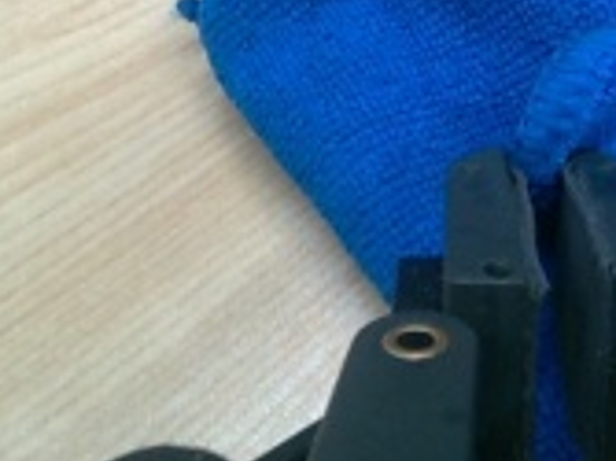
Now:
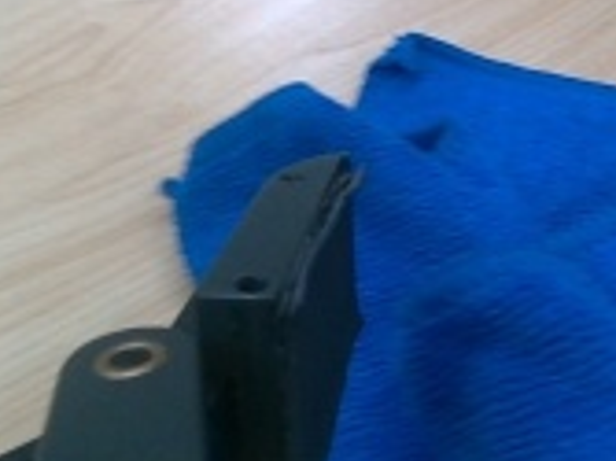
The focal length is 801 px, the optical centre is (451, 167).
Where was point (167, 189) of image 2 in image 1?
[191, 9]
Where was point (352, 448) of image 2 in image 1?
hidden
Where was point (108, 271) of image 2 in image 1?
[135, 111]
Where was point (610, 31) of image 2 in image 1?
out of view
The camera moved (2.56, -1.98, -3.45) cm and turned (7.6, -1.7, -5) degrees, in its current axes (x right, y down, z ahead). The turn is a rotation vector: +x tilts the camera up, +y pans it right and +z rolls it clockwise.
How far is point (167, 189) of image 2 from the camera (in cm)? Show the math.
In image 1: (191, 9)
Lens distortion: small
Corrected for the turn = (191, 9) rotated by (-7.6, 1.7, 5) degrees = (231, 98)
Shift in y = 98 - 189 = -91 px
Pixels from centre = 98 - 167 = -69 px
Depth = (focal length * move down - pixels from centre * move ahead) / shift = (801 * (-1.98) - (-69) * (-3.45)) / (-91) = (-1585.98 - 238.05) / (-91) = -1824.03 / (-91) = 20.0 cm
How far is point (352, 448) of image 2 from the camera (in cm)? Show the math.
In image 1: hidden, so can't triangulate
Depth: about 15.4 cm
